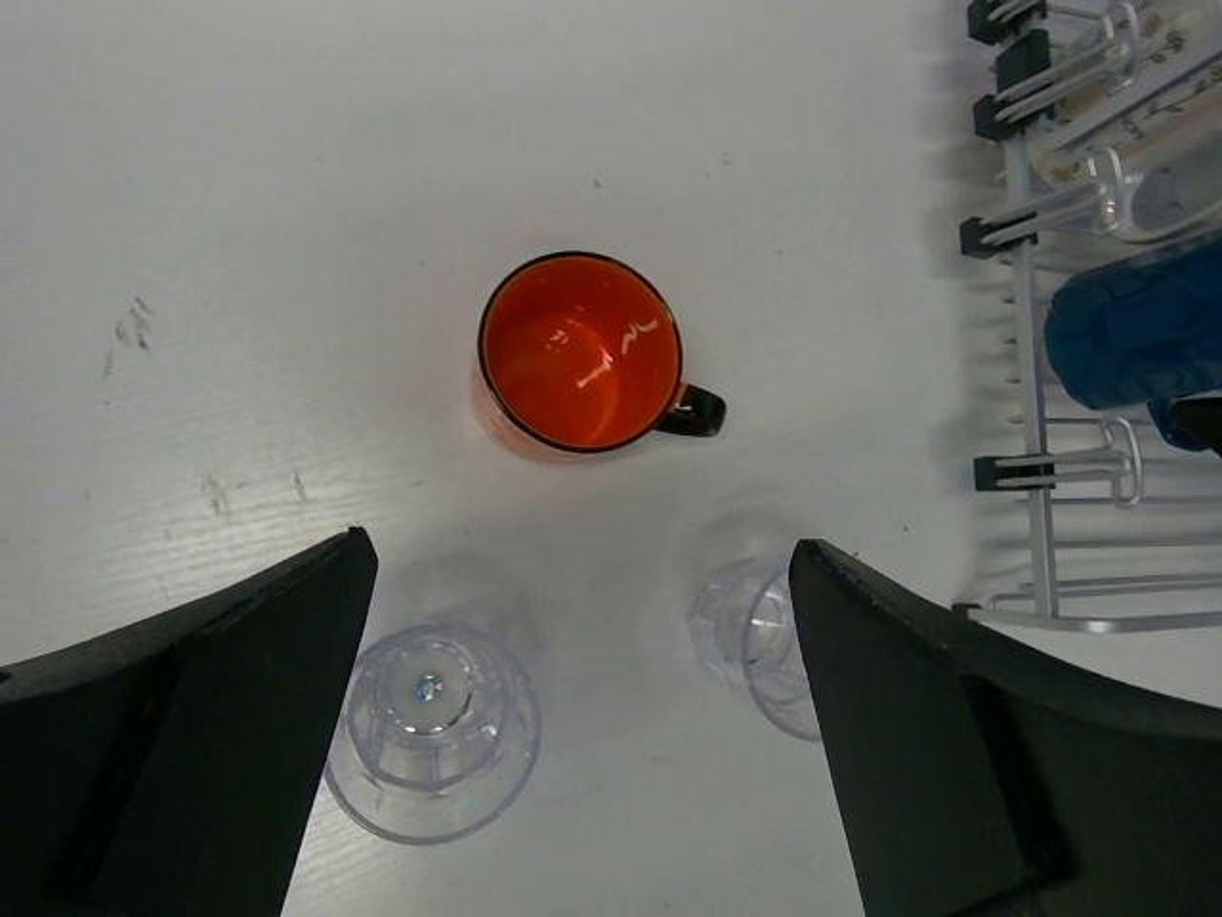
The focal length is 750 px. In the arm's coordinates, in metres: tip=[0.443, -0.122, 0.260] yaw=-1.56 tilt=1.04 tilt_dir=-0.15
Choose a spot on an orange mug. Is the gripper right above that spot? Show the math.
Orange mug: pixel (579, 356)
Where the gripper would land: (470, 561)
Error right in the picture ≈ 0.052 m
Error up in the picture ≈ 0.109 m
Picture right, in the arm's axes = (cos(yaw), sin(yaw)) = (cos(-1.56), sin(-1.56)) = (0.011, -1.000)
Picture up, in the arm's axes = (-sin(yaw), cos(yaw)) = (1.000, 0.011)
Move = error right × picture right + error up × picture up = 0.052 × (0.011, -1.000) + 0.109 × (1.000, 0.011) = (0.110, -0.051) m
Target = tip + move = (0.443, -0.122) + (0.110, -0.051) = (0.553, -0.173) m
Distance to move = √(0.110² + (-0.051)²) = 0.121 m
Lined up (within 0.02 m)? 0.121 ≥ 0.02, so no
